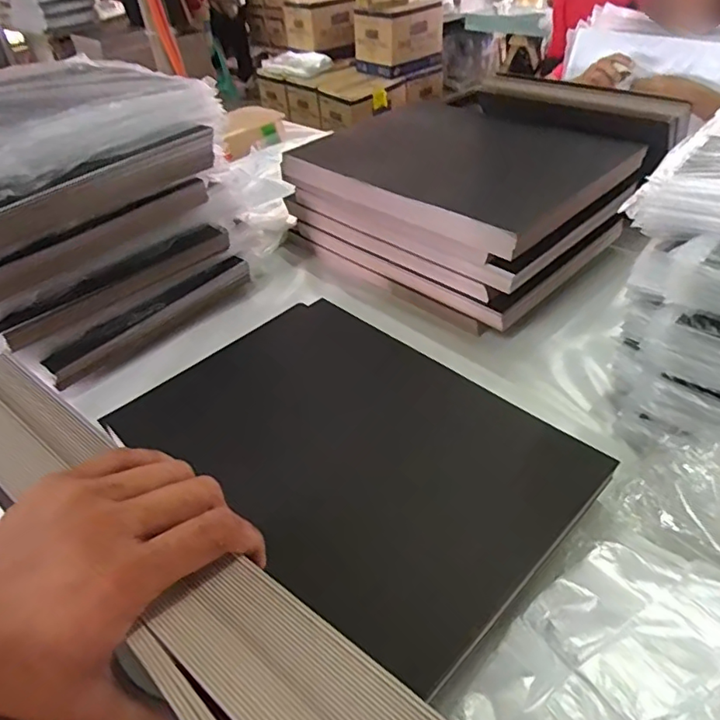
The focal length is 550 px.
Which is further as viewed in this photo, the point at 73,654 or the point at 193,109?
the point at 193,109

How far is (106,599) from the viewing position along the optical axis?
0.660ft

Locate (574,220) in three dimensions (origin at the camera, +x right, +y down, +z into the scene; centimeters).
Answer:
(33.7, -22.0, 86.2)

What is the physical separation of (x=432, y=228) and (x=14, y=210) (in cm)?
58.1

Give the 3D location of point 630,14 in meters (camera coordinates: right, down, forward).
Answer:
(0.643, -0.823, 1.293)

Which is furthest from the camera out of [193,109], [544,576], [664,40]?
[664,40]

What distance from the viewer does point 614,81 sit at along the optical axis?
3.838ft

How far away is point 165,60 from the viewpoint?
1.79 meters

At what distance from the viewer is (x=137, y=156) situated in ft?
2.66

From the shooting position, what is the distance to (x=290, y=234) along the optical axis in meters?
1.21

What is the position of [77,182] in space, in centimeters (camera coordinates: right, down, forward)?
(-39.3, -24.7, 74.9)

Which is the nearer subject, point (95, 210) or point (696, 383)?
point (696, 383)

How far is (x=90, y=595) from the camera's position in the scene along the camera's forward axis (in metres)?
0.20

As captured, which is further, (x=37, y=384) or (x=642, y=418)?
(x=642, y=418)

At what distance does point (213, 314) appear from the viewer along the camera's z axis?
100.8 centimetres

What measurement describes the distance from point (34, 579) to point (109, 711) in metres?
0.06

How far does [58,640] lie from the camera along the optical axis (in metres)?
0.20

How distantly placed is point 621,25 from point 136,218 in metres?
1.20

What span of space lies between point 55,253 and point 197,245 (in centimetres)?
22.1

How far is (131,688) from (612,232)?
1.06 m

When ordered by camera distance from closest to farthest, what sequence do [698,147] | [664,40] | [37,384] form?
[37,384] → [698,147] → [664,40]

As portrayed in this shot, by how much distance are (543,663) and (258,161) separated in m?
1.46

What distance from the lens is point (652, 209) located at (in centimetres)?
62.9
